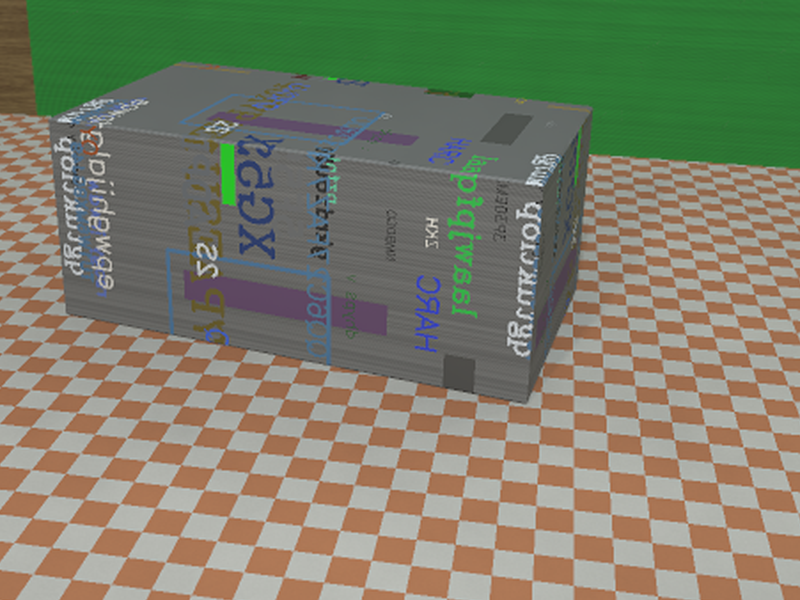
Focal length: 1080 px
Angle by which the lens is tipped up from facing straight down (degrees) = 64
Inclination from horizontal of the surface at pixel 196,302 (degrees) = 90
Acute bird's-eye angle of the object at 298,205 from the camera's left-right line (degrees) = 19
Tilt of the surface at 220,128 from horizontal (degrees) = 0
